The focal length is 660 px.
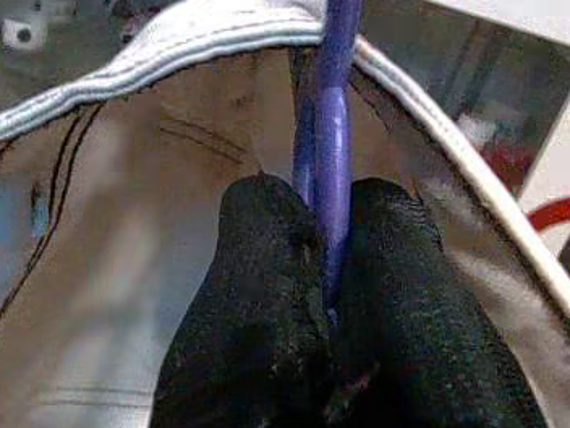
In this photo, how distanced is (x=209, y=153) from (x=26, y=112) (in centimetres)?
6.5

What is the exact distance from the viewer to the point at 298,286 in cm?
6.8

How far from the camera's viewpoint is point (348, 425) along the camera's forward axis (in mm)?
66

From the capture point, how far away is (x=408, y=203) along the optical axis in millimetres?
84

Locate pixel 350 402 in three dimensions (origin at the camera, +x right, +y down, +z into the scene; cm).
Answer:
(0.6, 1.8, 6.7)

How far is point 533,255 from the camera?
8.3 cm

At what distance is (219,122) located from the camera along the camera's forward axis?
142 millimetres

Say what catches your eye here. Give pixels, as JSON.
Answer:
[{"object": "purple hanger", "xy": [353, 0]}]

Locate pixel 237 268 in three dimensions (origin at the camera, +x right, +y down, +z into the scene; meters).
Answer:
(-0.005, 0.006, 0.071)

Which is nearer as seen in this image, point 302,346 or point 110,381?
point 302,346

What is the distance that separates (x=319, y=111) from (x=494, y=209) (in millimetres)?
26

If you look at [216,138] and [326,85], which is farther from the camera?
[216,138]

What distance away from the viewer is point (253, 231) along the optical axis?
0.076m

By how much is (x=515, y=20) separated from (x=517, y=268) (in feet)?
1.779

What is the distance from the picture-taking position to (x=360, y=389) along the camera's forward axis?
66 millimetres

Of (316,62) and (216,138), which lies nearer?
(316,62)

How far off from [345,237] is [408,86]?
0.080ft

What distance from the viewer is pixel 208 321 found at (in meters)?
0.066
